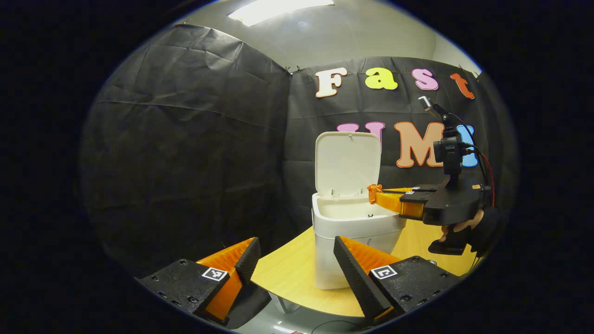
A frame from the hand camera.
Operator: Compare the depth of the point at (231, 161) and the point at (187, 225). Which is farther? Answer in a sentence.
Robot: My answer is the point at (231, 161).
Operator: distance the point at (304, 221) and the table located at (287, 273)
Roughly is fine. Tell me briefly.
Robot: Roughly 0.77 m.
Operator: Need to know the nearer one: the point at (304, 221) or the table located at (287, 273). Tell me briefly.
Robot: The table located at (287, 273), by the look of it.
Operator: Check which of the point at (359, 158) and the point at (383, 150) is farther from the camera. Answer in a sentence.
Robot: The point at (383, 150) lies farther out.
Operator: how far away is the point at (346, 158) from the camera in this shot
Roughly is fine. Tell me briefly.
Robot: 0.41 m, roughly.
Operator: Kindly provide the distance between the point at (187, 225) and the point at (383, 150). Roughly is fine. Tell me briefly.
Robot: 1.11 m
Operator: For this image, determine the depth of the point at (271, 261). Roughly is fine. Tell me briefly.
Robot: Maybe 0.40 m.
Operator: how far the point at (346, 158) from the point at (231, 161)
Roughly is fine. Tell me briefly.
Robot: Around 0.51 m.
